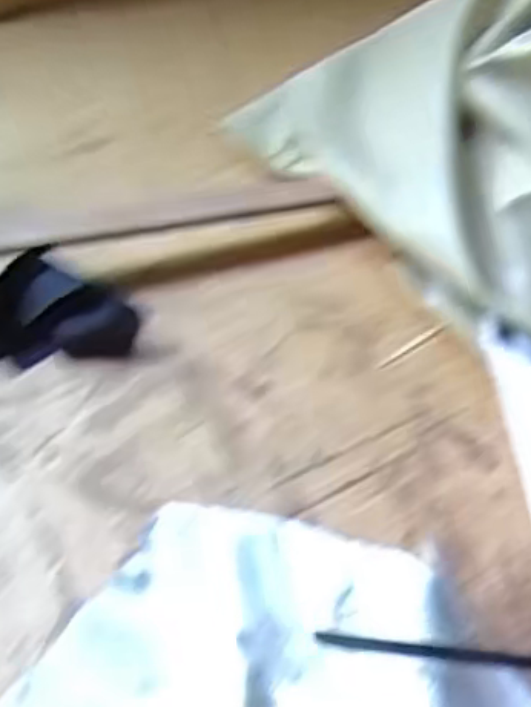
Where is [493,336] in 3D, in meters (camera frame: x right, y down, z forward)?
(0.173, -0.011, 0.670)

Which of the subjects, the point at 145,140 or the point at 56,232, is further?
the point at 145,140

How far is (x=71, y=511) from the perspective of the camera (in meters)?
0.658

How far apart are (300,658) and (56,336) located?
14.65 inches

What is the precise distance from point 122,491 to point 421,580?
251 millimetres

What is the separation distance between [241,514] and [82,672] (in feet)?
0.499

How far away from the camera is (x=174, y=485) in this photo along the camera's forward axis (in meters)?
0.675

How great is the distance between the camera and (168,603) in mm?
576

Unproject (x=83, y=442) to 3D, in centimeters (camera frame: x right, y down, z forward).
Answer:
(-14.5, 7.3, 70.6)

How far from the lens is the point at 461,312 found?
0.723 metres

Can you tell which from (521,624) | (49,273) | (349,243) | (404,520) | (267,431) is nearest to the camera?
(521,624)

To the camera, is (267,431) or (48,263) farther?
(48,263)

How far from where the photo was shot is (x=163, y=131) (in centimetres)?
94.9

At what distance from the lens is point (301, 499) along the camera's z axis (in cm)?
65.2

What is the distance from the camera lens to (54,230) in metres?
0.808

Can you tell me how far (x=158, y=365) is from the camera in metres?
0.763

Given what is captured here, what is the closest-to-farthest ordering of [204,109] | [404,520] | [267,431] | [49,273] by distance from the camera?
[404,520], [267,431], [49,273], [204,109]

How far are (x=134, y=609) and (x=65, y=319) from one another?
285 millimetres

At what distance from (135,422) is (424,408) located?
235 mm

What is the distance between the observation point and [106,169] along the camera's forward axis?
92.0 centimetres

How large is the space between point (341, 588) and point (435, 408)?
203 millimetres

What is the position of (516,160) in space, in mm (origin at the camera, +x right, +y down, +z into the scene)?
(201, -150, 729)

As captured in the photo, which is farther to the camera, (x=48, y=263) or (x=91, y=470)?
(x=48, y=263)
